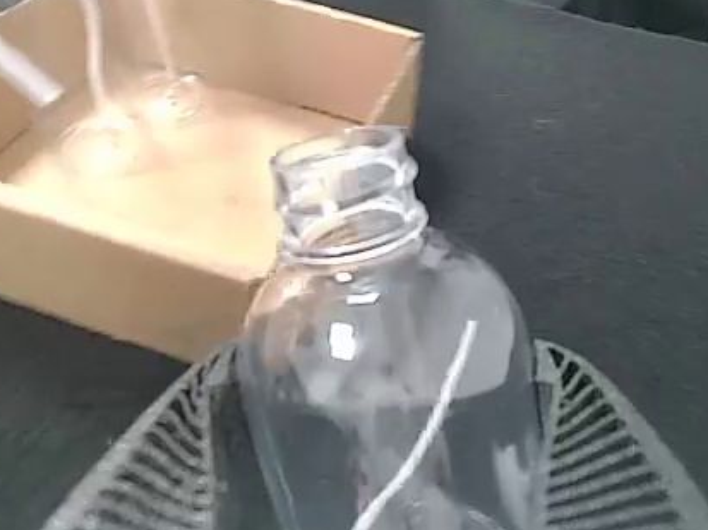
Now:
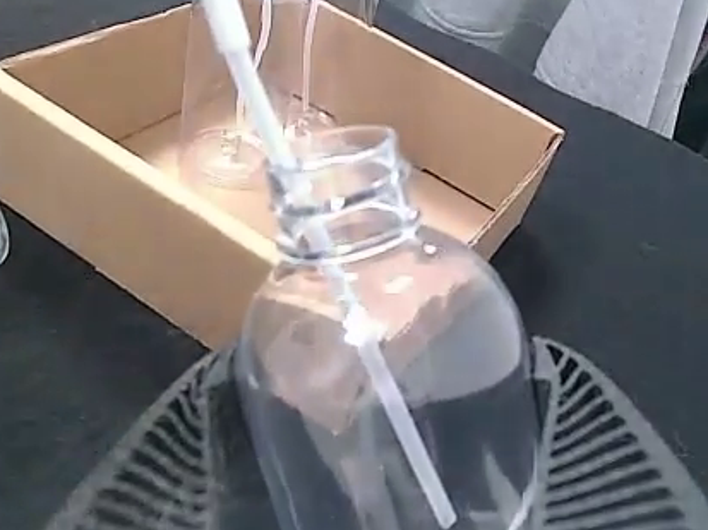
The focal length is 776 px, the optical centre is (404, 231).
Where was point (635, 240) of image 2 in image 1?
[523, 118]
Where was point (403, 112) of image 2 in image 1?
[262, 53]
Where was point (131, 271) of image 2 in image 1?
[25, 287]
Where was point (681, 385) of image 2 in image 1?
[586, 245]
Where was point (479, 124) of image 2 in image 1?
[338, 47]
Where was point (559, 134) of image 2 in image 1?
[418, 38]
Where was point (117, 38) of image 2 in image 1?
out of view
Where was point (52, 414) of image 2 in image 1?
out of view
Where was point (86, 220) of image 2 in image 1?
out of view
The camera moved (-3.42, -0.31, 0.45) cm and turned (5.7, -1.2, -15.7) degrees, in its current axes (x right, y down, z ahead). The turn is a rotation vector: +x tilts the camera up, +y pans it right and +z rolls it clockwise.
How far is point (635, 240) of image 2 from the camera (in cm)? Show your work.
Same point in image 1: (523, 118)
Lens distortion: small
Without the rotation = (523, 118) rotated by (-5.7, 1.2, 15.7) degrees = (554, 233)
Parallax in x = 554 - 635 = -81 px
Pixels from centre = 554 - 404 = 150 px
Depth = (focal length * move right - pixels from centre * move ahead) / parallax = (776 * (-3.42) - 150 * 0.45) / (-81) = (-2653.92 - 67.5) / (-81) = -2721.42 / (-81) = 33.6 cm
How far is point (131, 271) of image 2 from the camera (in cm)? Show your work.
Same point in image 1: (25, 287)
Lens distortion: small
Without the rotation = (25, 287) rotated by (-5.7, 1.2, 15.7) degrees = (31, 261)
Parallax in x = 31 - 131 = -100 px
Pixels from centre = 31 - 404 = -373 px
Depth = (focal length * move right - pixels from centre * move ahead) / parallax = (776 * (-3.42) - (-373) * 0.45) / (-100) = (-2653.92 - (-167.85)) / (-100) = -2486.07 / (-100) = 24.9 cm
